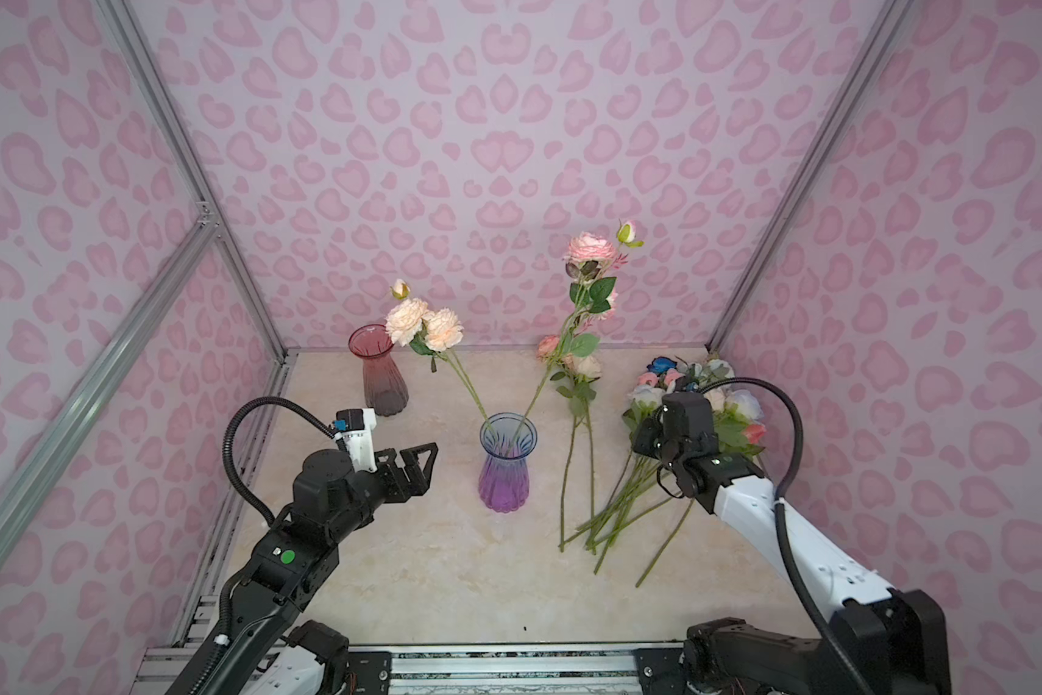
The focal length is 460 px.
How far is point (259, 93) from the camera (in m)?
0.810
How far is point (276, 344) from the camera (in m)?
1.232
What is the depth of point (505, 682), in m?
0.747
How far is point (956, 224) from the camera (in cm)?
65.5
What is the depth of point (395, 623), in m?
0.811
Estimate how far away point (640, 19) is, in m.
0.740
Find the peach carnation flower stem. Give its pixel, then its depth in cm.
(432, 333), 70.8 cm
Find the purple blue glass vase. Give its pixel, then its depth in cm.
(510, 438), 82.7 cm
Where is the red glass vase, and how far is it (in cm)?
(385, 388), 103.5 cm
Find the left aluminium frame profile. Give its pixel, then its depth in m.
(211, 230), 0.907 m
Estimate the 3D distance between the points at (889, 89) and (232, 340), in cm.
133.9
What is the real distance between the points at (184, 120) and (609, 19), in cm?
76.2
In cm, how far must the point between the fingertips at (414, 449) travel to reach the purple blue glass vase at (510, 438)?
18.8
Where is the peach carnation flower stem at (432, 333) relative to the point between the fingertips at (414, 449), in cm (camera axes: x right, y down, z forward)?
3.0, -18.3, -2.1
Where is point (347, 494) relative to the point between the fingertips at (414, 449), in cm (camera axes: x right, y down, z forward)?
-5.8, 2.9, -18.1
